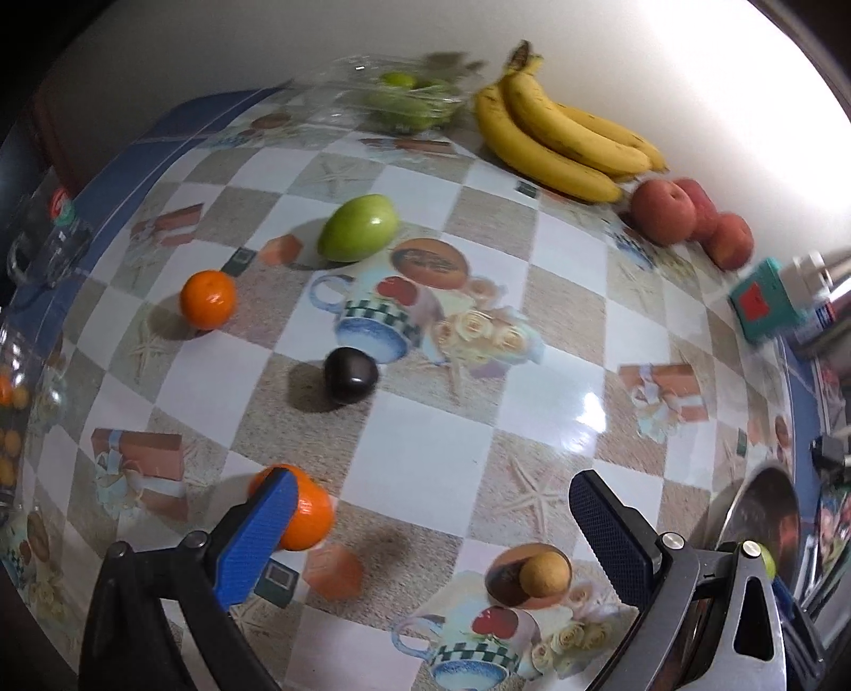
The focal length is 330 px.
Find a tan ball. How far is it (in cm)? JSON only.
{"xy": [545, 572], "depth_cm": 13.2}
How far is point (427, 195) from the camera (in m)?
0.233
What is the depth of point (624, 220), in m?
0.270
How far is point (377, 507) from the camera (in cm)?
15.4
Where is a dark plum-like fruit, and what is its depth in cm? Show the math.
Location: (351, 375)
Endpoints: (347, 347), (355, 403)
Size in the image = √((355 - 347)² + (403 - 347)²) = 57 px
True size ≈ 2.8 cm
Distance from the camera = focal length × true size / size in the image = 330 × 2.8 / 57 = 16.2 cm
